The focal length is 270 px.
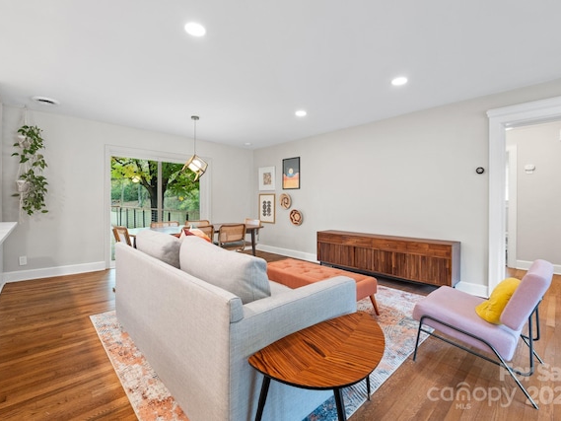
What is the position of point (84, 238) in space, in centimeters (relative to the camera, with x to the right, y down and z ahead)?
(-316, 45, 443)

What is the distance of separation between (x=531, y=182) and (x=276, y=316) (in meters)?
5.45

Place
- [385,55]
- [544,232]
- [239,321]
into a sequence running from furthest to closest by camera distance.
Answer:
[544,232] > [385,55] > [239,321]

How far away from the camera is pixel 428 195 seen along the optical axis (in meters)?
3.84

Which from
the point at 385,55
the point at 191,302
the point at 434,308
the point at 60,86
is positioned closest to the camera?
the point at 191,302

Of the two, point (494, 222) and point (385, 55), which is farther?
point (494, 222)

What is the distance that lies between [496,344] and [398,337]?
0.81 meters

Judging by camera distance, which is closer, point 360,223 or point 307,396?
point 307,396

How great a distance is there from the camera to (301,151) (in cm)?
566

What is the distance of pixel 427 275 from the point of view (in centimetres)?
347

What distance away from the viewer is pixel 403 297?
10.9 ft

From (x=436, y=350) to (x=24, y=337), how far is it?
3.45 meters

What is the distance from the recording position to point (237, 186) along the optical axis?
6465 millimetres

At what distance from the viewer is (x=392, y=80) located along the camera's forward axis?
9.65 feet

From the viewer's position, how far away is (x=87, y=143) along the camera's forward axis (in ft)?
14.5

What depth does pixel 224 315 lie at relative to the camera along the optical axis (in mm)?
1106

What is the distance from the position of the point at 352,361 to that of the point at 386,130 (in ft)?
13.1

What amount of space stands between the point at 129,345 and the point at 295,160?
14.5ft

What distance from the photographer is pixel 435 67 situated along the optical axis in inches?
104

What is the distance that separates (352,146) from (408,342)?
11.0 feet

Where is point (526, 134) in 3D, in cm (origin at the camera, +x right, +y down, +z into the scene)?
(421, -130, 452)

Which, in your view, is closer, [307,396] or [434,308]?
[307,396]

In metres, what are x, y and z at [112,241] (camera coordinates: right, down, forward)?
(-2.95, 0.54, 4.84)
